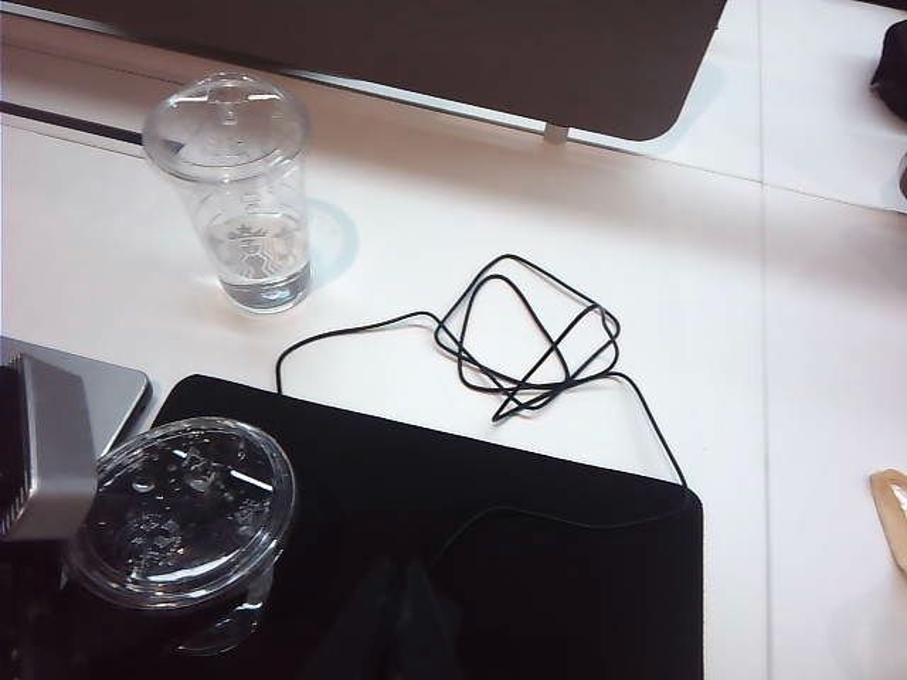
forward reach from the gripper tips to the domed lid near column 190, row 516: 144 mm.
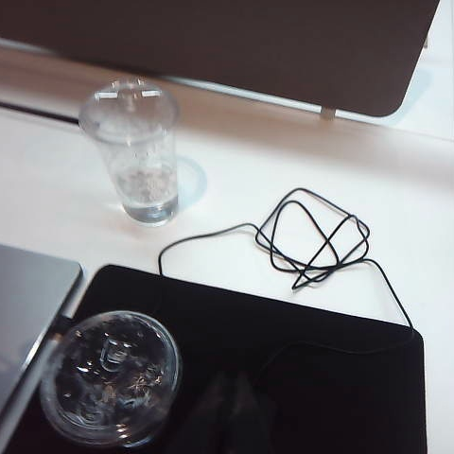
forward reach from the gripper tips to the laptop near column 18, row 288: 274 mm.
